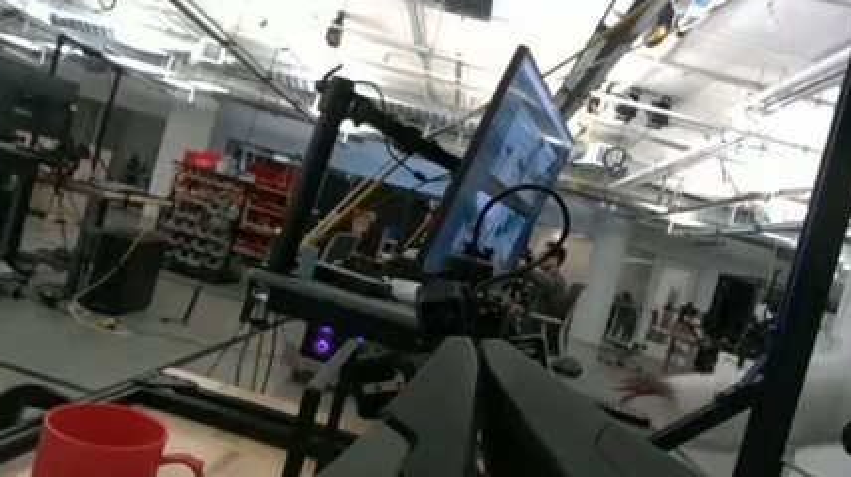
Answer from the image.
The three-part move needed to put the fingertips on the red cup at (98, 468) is 240 millimetres left, 245 millimetres down and 279 millimetres forward.
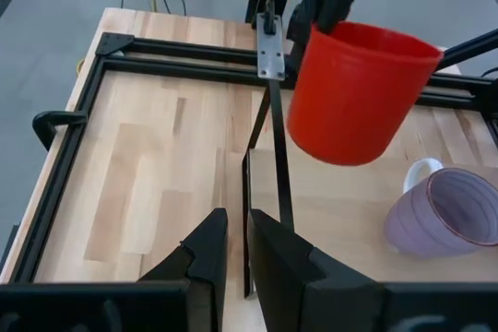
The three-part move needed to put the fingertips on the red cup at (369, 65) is 86 millimetres right, 53 millimetres up and 94 millimetres forward.
